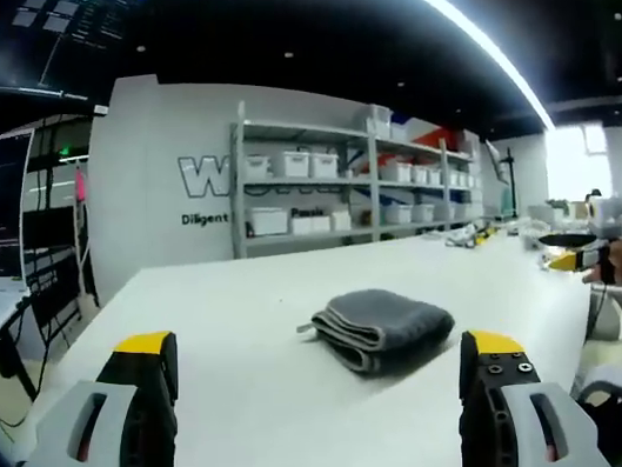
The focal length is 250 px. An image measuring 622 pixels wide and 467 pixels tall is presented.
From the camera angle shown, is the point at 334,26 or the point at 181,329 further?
the point at 334,26

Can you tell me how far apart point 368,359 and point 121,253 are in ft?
9.110

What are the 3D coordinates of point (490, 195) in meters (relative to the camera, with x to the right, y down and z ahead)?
(3.888, -0.786, 4.341)

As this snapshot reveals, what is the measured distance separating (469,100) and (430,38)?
1895 mm

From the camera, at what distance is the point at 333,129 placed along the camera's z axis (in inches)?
101.27

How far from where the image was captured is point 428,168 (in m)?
3.329

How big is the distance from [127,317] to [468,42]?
354.6 centimetres

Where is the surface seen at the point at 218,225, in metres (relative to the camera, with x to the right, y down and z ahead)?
(-1.042, -0.088, 2.670)

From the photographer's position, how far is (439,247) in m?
1.158

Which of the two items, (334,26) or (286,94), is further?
(286,94)

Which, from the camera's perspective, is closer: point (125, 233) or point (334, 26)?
point (334, 26)

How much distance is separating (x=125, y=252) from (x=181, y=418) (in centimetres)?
267.0

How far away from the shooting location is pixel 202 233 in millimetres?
2594

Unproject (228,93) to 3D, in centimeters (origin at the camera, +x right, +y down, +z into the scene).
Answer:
(-101.6, -169.7, 258.9)

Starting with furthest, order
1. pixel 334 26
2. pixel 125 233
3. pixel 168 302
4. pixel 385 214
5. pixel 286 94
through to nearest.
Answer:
pixel 385 214 → pixel 286 94 → pixel 125 233 → pixel 334 26 → pixel 168 302

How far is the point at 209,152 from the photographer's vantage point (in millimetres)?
2563

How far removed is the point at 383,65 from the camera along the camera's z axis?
2.497m

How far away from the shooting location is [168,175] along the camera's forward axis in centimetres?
235.9

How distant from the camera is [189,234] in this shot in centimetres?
252.0

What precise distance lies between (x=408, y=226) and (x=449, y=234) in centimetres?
159.8

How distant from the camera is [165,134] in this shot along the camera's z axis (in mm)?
2288

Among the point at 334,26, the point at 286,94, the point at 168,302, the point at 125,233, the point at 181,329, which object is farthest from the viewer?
the point at 286,94

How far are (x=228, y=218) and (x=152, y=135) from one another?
1329 mm
